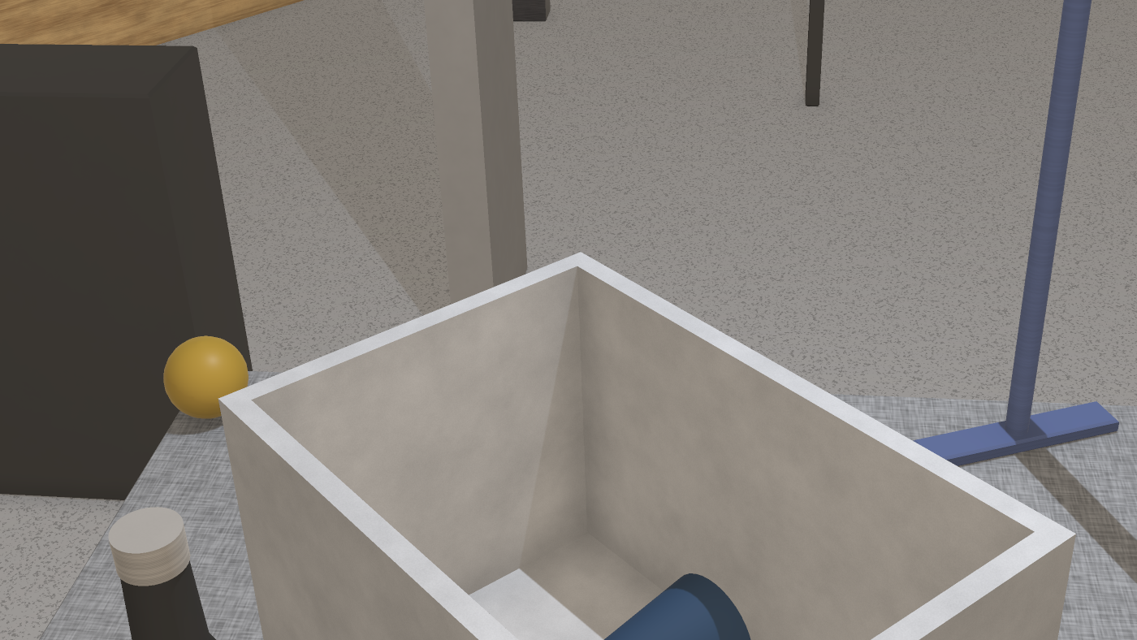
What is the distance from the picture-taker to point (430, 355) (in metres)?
0.910

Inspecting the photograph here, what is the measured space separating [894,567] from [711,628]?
0.133 meters

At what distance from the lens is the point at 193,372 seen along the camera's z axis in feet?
3.856

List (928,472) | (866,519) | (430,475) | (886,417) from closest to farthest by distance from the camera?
(928,472) → (866,519) → (430,475) → (886,417)

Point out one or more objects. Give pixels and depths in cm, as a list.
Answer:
- ball (204, 375): 117.5 cm

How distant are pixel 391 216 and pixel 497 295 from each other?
7.098 ft

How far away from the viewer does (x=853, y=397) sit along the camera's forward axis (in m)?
1.209

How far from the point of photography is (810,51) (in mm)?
3398

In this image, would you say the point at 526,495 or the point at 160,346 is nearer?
the point at 526,495

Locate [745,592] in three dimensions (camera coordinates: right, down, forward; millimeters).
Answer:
(110, 170, 933)

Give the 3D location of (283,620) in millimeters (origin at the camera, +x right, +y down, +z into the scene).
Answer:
(-169, 178, 886)

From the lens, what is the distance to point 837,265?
2.817 metres

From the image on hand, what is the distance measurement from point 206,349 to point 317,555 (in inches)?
16.81

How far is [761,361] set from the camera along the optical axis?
85.4cm

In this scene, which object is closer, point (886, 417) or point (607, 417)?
point (607, 417)

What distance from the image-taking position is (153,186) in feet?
6.481

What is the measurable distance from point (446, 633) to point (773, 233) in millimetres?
2311

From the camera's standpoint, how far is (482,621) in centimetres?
67.6
